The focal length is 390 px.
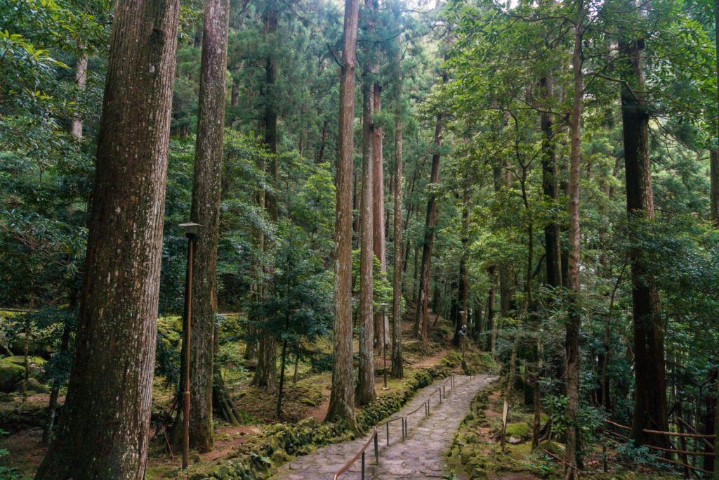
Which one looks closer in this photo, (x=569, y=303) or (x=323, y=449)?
(x=569, y=303)

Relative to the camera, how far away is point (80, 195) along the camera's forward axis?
6.73m

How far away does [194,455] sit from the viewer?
612cm

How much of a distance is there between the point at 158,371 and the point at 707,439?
35.1 feet

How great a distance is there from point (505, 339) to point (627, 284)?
9.65 ft

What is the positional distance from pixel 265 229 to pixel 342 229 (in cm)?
243

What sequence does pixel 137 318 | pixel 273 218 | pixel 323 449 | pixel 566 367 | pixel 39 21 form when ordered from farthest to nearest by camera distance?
pixel 273 218 > pixel 323 449 > pixel 566 367 > pixel 39 21 > pixel 137 318

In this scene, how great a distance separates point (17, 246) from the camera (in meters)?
5.89

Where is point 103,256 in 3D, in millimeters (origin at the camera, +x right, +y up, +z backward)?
(-2165, -137, -3266)

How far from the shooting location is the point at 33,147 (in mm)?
5203

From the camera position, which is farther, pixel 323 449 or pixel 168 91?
pixel 323 449

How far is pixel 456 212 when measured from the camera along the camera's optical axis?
25531 millimetres

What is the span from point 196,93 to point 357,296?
494 inches

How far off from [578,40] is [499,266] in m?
11.7

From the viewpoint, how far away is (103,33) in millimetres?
6570

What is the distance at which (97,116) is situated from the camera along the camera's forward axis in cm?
694

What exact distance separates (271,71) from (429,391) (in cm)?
1328

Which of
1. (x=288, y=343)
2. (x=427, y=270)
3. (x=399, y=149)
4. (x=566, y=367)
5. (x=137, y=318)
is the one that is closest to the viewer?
(x=137, y=318)

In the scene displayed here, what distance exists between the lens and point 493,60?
8.80 metres

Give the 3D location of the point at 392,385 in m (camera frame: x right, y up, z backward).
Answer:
(1.20, -5.24, -13.91)

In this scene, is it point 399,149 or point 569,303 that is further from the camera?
point 399,149

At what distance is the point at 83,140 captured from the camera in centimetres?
724

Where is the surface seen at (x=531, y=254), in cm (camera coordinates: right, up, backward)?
(425, -36, -955)
